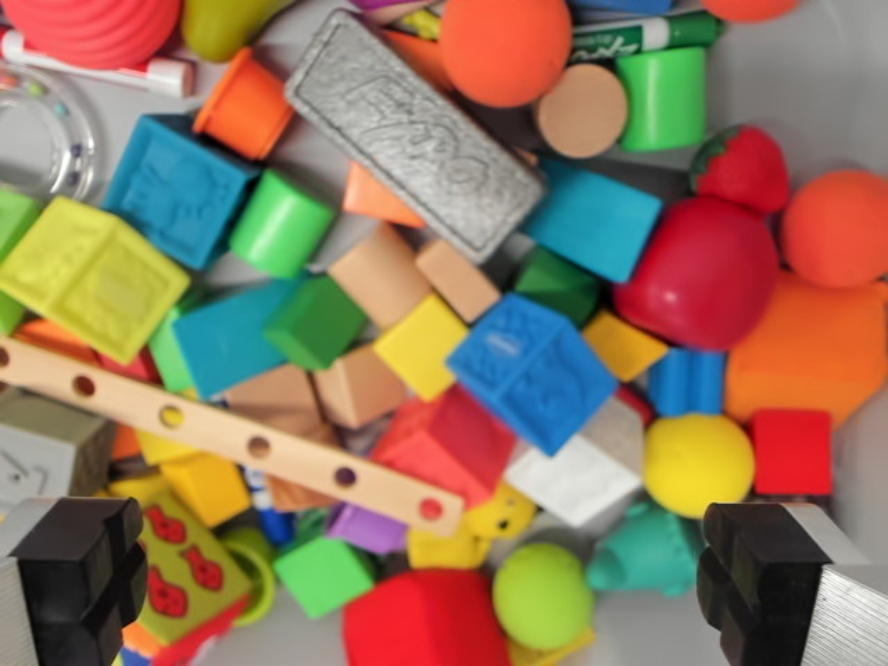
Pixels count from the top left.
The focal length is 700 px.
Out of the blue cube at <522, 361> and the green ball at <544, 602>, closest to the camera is the blue cube.
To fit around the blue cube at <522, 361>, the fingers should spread 74 mm.
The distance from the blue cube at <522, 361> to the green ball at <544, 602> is 166 mm.
